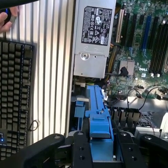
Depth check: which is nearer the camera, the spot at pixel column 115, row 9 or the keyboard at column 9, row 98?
the spot at pixel column 115, row 9
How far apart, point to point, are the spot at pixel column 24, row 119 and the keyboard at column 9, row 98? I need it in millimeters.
83 mm
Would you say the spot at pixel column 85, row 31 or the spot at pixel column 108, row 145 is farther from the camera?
the spot at pixel column 85, row 31
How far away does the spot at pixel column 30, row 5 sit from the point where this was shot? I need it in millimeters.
399 mm
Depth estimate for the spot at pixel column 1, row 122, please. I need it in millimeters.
456 mm
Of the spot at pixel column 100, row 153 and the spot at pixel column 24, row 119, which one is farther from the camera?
the spot at pixel column 24, row 119
